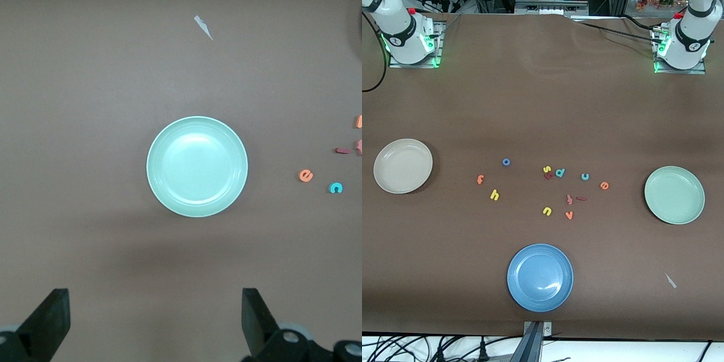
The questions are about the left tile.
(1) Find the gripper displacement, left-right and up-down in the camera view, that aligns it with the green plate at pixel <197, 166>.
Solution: Right: 5.4 cm, up: 5.9 cm.
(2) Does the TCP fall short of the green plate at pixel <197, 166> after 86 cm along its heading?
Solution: No.
